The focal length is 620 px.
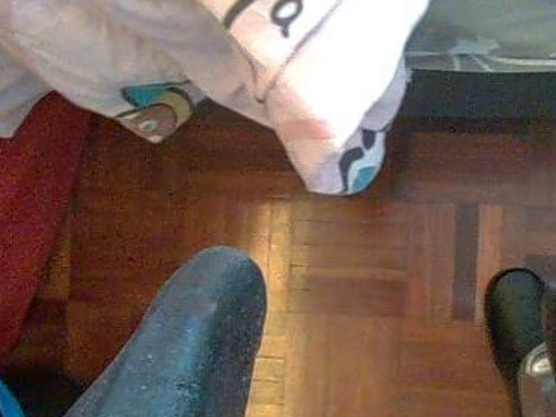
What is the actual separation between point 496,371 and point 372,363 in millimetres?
136

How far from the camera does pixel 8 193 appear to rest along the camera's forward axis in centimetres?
55.9

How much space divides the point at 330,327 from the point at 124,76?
40.1 cm

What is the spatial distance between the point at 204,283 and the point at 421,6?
0.205 metres

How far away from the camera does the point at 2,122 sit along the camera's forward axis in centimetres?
46.1

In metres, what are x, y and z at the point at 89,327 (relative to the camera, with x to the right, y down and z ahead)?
(-0.217, 0.140, 0.730)

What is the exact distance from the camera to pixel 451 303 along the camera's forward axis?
2.101 ft

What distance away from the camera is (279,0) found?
22.9 cm

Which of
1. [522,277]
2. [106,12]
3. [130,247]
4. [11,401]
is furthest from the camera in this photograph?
[130,247]

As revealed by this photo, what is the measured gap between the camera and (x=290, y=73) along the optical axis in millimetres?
241

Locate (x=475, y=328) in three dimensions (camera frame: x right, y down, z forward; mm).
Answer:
(215, 131, 632)

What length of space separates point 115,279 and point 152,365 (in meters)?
0.685

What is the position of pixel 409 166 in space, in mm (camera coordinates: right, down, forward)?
(145, -47, 661)

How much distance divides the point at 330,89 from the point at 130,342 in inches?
7.24

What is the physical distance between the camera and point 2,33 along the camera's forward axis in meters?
0.341

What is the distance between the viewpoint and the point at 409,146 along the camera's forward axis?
66.1 centimetres

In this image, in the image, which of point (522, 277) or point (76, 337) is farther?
point (76, 337)

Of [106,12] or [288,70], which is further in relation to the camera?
[106,12]

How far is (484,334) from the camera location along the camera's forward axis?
63.1 cm

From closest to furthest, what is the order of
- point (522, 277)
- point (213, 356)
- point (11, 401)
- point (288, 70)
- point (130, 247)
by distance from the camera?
point (213, 356) < point (288, 70) < point (11, 401) < point (522, 277) < point (130, 247)

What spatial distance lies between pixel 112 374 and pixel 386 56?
205 millimetres

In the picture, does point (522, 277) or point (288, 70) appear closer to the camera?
point (288, 70)

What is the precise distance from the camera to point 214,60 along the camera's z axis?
308 millimetres
